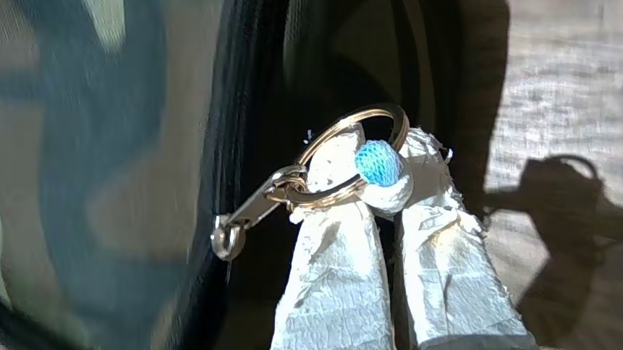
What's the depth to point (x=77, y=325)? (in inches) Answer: 6.9 inches
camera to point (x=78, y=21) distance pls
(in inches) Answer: 7.0 inches
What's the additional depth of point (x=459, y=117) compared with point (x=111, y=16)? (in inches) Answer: 3.7 inches
